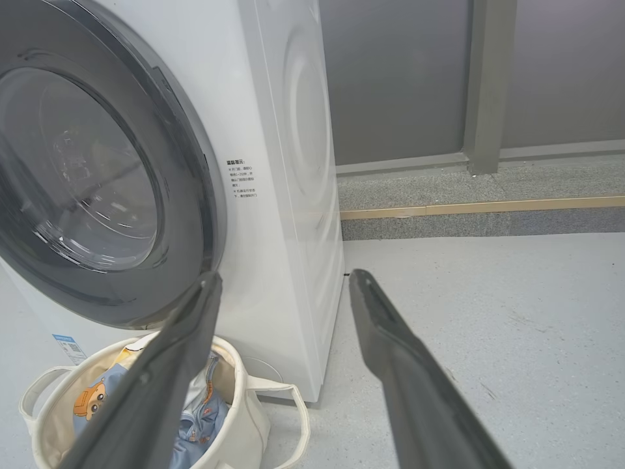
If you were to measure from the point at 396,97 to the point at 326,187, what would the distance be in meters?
0.696

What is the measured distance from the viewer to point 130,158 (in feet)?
1.363

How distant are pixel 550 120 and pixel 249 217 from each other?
1.207 metres

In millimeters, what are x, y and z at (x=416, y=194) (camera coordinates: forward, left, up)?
(1122, -349, 135)

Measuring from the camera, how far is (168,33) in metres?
0.314

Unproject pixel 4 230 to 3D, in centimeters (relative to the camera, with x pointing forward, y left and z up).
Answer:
(47.7, 51.1, 0.7)

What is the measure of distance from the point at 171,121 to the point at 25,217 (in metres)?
0.383

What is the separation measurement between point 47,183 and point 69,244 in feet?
0.361

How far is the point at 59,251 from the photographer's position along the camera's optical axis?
19.88 inches

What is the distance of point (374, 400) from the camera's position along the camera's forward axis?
24.10 inches

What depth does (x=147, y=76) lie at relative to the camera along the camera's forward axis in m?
0.308

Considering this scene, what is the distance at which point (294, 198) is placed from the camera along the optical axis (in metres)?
0.459

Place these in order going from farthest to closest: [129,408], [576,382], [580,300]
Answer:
[580,300] → [576,382] → [129,408]

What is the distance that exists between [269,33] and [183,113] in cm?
14.6

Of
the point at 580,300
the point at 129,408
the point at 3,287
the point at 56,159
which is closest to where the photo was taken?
the point at 129,408

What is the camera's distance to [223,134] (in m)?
0.356

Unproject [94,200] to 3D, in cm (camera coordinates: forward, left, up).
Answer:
(50.2, 36.5, 5.6)

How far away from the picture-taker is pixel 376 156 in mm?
1296

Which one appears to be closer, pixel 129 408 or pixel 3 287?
pixel 129 408

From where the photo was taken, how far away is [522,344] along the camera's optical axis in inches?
27.59

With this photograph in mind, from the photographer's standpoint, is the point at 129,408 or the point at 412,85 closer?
the point at 129,408

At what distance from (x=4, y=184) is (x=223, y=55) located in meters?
0.449

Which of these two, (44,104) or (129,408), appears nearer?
(129,408)
